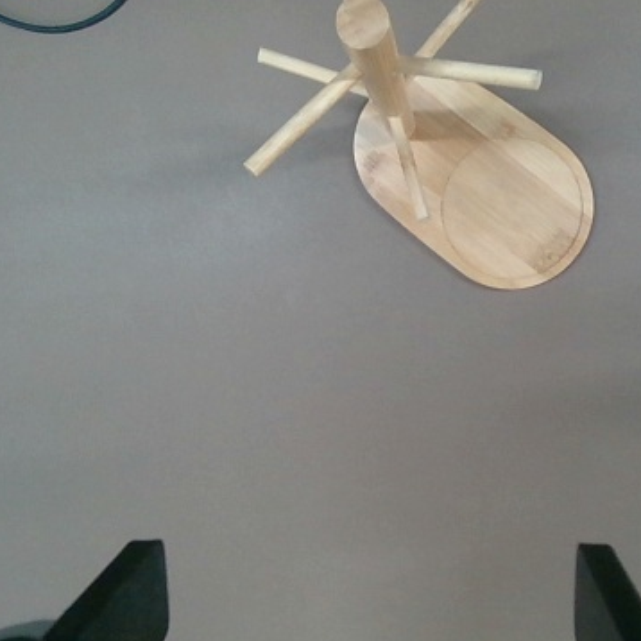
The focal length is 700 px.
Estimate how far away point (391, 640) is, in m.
0.64
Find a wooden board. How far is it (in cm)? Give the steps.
Pixel: (509, 201)
Endpoints: (424, 242), (523, 115)
Size in pixels = √((523 - 424)² + (242 - 115)²) = 161 px
Actual size ≈ 13.4 cm
Depth = focal length · actual size / size in pixels = 700 · 13.4 / 161 = 58.3 cm
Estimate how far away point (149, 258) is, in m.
0.61
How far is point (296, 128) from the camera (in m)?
0.35
